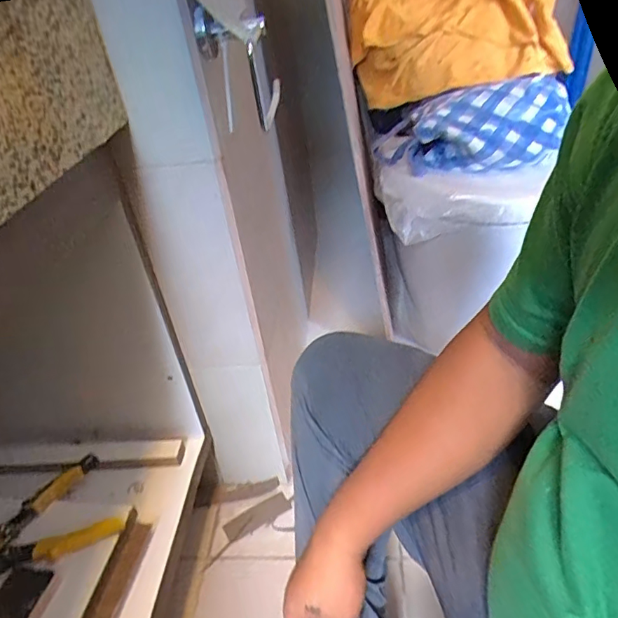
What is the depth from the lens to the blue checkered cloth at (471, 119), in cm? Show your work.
Edge pixels: (372, 151), (571, 113)
Physical span parallel to the image plane ~ 31.9 cm
Span in the image = sqrt((571 - 372)**2 + (151 - 113)**2) = 203 px
Focal length ~ 510 px
Distance from the camera = focal length * physical span / span in the image = 510 * 31.9 / 203 = 80.1 cm
